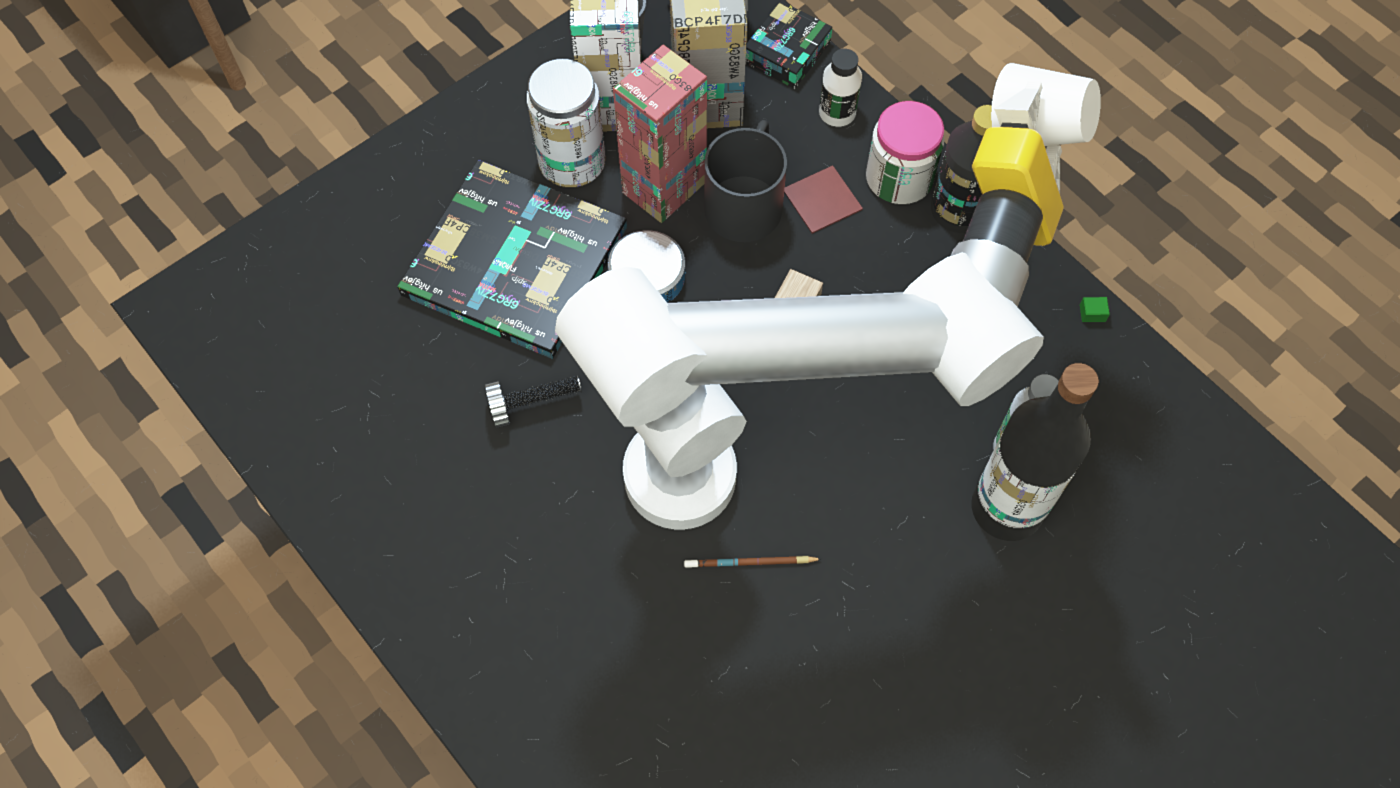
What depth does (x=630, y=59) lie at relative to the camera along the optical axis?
1513 millimetres

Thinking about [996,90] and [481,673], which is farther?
[481,673]

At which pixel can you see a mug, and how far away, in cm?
(744,173), 159.2 cm

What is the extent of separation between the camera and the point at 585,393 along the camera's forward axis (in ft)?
4.864

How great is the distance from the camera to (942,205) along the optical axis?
5.063 ft

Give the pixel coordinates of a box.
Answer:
(661, 132)

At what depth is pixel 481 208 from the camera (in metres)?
1.558

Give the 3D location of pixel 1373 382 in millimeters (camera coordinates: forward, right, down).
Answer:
(2178, 1069, -18)

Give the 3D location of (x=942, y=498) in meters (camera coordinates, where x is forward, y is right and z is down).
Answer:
(1.430, 0.253, 0.109)

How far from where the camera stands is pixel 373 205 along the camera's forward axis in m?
1.586

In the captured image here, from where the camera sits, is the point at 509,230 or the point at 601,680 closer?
the point at 601,680

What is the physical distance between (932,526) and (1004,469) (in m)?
0.150

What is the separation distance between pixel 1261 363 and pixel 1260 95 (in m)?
0.536

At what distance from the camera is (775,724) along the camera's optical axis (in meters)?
1.330

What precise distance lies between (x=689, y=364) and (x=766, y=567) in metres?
0.376

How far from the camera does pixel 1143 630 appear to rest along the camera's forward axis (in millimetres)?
1370

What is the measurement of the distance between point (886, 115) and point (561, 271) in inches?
15.71

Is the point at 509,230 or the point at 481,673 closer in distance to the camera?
the point at 481,673

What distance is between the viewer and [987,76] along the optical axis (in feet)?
7.999
